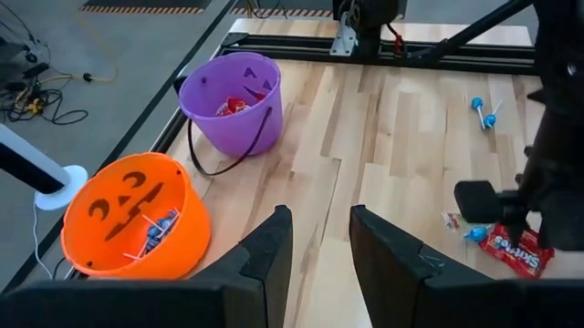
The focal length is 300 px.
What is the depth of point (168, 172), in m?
0.46
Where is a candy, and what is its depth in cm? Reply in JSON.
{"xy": [526, 258], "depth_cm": 40.2}
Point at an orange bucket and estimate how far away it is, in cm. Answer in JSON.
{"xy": [140, 188], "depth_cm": 48.5}
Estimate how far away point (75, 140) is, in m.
1.92
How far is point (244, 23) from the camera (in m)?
0.87
